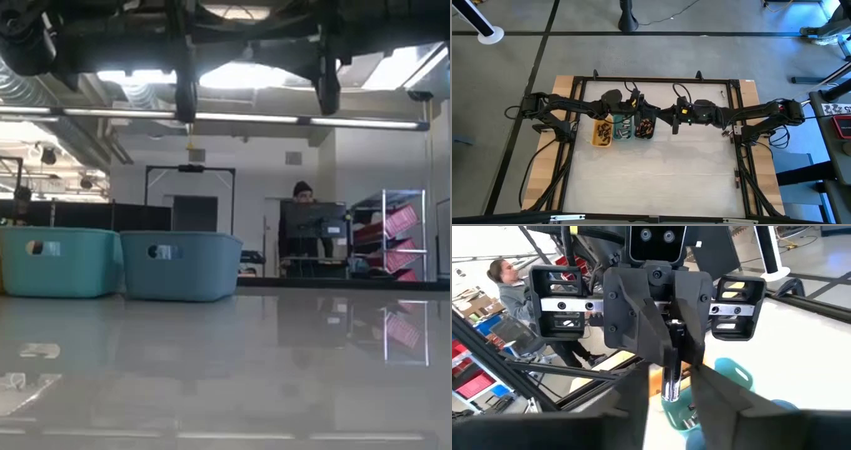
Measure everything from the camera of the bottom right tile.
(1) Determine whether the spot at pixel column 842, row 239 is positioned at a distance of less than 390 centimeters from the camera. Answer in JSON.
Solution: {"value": true}
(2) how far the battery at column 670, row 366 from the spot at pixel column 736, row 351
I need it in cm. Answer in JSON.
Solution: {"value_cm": 41.7}
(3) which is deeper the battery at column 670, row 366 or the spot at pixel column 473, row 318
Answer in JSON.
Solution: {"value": "spot at pixel column 473, row 318"}
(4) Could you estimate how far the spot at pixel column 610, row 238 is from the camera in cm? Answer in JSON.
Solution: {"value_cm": 20.3}
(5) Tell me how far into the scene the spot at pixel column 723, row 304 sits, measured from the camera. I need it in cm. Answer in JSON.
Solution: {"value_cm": 16.5}
